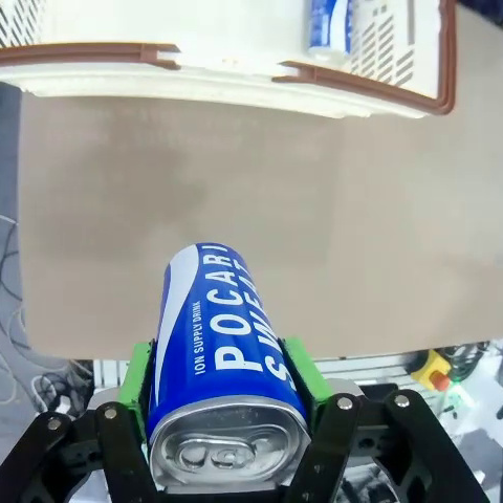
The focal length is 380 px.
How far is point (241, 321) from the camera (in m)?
0.14
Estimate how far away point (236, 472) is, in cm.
10.4
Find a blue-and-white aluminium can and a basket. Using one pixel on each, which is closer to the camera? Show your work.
Blue-and-white aluminium can: pixel (225, 414), depth ≈ 10.3 cm
Basket: pixel (124, 49), depth ≈ 20.9 cm
Depths: 10.3 < 20.9
Closer: blue-and-white aluminium can
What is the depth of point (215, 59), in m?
0.23
